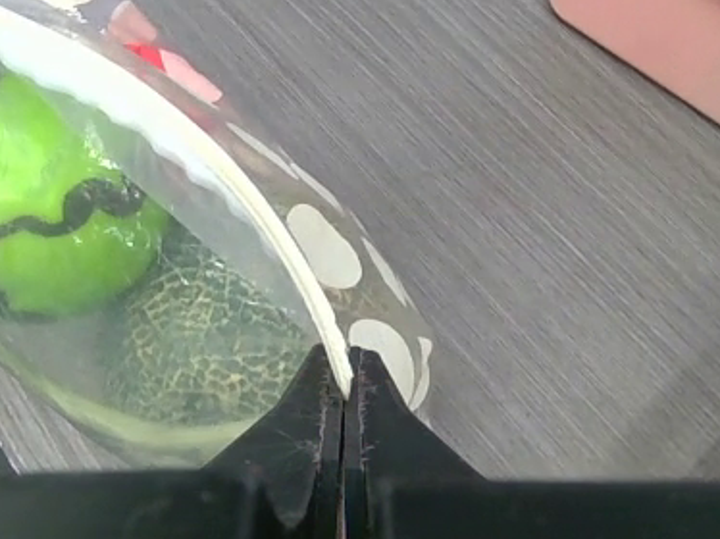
### Checking: how far is the spot at pixel (703, 376) from my camera right now?
It's 0.367 m away.

### I want to know how far the spot at pixel (630, 384) is from the camera.
Estimated at 0.364 m.

### Need to know the nearer one: the spot at pixel (35, 149) or the spot at pixel (667, 380).
The spot at pixel (35, 149), by the look of it.

### What's the distance to the spot at pixel (378, 401) from the camera position?
Looks like 0.111 m.

### What depth does the camera see the spot at pixel (174, 380) at?
The spot at pixel (174, 380) sits about 0.198 m away.

### What depth would a depth sensor at the camera report for the spot at pixel (68, 345)?
It's 0.211 m away.

### The spot at pixel (667, 380) is how far from the spot at pixel (378, 401)?
That's roughly 0.296 m.

